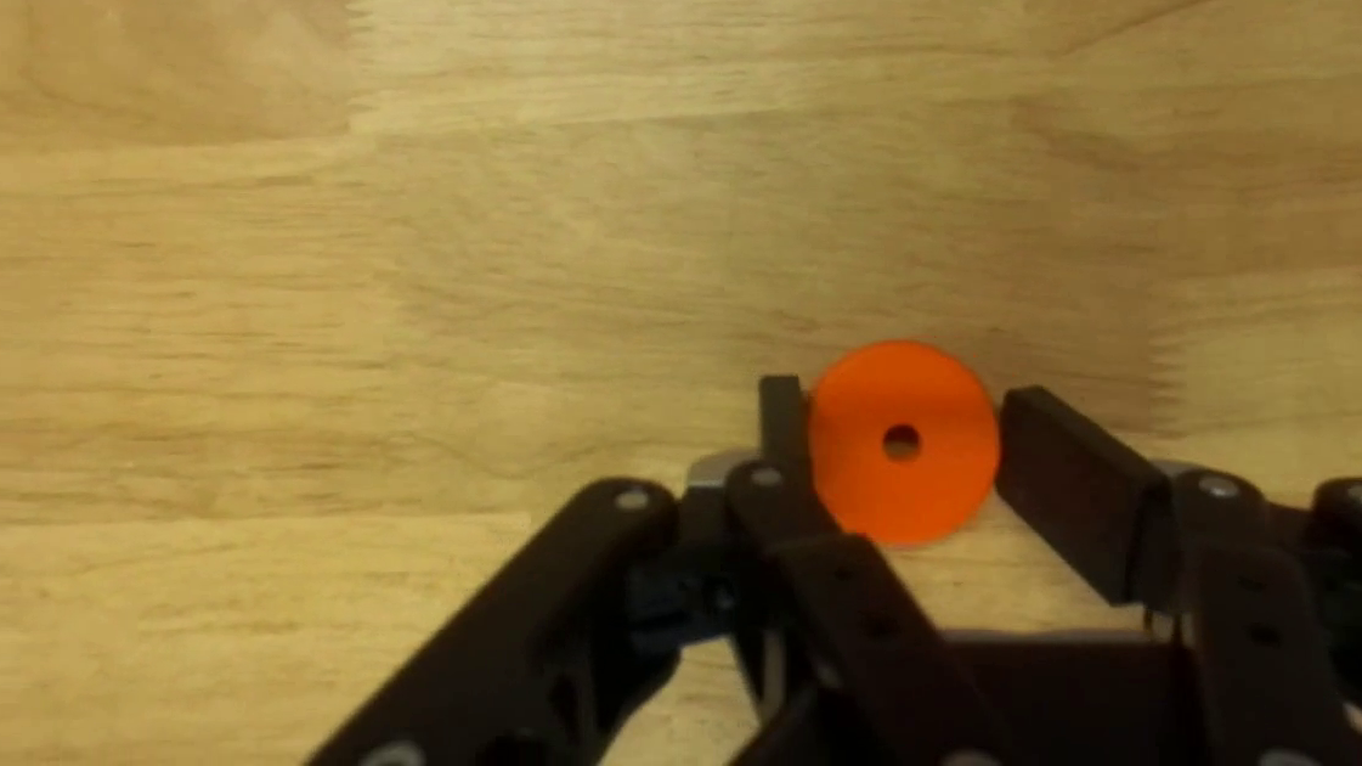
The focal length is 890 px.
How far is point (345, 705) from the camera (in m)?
0.177
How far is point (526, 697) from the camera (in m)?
0.086
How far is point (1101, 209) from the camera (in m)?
0.167
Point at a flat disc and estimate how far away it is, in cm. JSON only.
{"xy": [869, 461], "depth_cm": 15.4}
